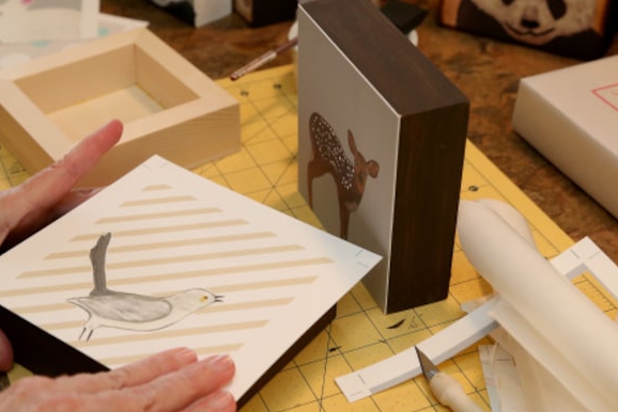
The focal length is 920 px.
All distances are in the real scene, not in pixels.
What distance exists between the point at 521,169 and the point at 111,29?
616mm

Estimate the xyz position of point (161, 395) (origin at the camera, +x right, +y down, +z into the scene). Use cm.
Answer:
(-11, 14, 68)

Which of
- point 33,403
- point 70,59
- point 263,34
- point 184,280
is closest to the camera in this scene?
point 33,403

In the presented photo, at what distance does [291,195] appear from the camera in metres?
1.00

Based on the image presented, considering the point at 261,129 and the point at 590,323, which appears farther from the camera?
the point at 261,129

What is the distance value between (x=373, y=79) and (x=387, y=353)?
0.24 meters

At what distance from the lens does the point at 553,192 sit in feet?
3.32

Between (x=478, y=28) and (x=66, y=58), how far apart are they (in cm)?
55

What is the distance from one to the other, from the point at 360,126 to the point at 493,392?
0.83 feet

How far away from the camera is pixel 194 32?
130 cm

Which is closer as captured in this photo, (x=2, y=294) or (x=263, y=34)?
(x=2, y=294)

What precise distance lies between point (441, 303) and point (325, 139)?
0.63 ft

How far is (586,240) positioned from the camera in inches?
33.1

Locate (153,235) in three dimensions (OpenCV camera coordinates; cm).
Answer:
(-14, 3, 84)

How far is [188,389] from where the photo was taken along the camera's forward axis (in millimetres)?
683

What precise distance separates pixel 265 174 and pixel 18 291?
13.5 inches

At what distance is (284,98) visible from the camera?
1.15m

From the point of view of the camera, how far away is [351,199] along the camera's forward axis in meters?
0.86

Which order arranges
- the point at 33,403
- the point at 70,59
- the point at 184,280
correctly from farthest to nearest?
the point at 70,59 > the point at 184,280 > the point at 33,403

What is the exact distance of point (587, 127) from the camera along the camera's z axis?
973mm

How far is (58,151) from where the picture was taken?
951 mm

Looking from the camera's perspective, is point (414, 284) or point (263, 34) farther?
point (263, 34)

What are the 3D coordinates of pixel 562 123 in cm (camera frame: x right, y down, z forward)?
(27, -9, 100)
